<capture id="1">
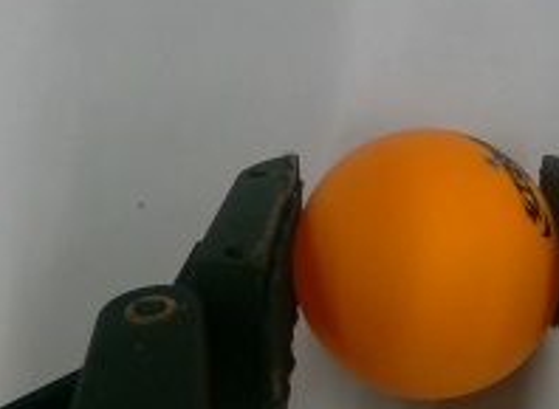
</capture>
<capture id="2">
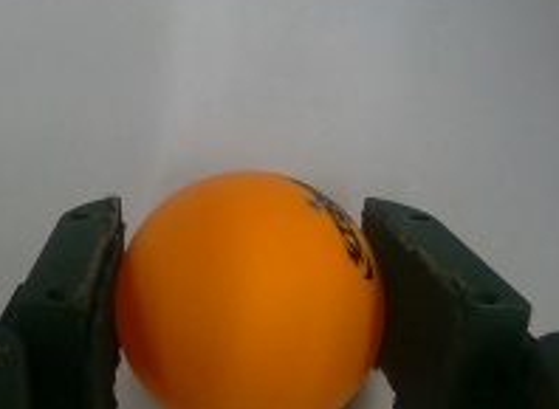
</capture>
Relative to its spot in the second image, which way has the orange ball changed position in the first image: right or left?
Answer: right
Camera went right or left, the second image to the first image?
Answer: left
